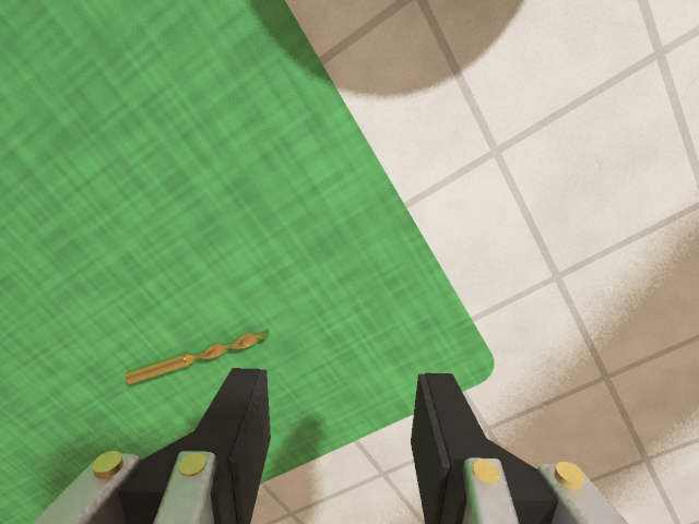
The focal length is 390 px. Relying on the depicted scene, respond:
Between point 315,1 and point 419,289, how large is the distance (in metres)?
0.107

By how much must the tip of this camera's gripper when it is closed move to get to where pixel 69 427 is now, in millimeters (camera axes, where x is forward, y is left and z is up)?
(85, 133, -41)

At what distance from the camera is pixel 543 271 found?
154 mm

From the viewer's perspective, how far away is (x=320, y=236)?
0.150m

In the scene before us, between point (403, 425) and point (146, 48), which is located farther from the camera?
point (403, 425)

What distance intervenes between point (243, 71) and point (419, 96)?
0.060 meters

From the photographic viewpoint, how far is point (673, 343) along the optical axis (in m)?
0.165

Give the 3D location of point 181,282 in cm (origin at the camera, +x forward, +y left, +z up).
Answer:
(15.9, 6.8, -0.8)

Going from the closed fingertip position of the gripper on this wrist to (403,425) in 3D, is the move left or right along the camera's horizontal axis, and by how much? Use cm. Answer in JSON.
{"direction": "right", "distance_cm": 2.8}

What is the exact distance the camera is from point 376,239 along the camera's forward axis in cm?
15.0

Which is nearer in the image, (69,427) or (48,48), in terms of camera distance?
(48,48)

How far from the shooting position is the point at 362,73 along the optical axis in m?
0.130

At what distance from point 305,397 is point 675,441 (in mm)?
175

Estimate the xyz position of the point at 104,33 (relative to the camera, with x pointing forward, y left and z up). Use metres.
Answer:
(0.127, 0.079, 0.074)

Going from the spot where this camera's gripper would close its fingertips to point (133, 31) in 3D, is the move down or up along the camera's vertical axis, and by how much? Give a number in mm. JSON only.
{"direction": "up", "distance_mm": 113}

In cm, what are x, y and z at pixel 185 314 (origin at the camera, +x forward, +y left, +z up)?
(16.5, 6.9, -2.2)

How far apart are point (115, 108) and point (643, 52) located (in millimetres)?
176

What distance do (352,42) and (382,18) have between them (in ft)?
0.038

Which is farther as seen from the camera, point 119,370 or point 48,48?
point 119,370

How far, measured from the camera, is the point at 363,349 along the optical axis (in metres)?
0.169

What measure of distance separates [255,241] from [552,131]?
0.114m

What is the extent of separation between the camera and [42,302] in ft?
0.539

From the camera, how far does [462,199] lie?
0.144 m

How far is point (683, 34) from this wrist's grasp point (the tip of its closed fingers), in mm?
155

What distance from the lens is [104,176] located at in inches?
5.66
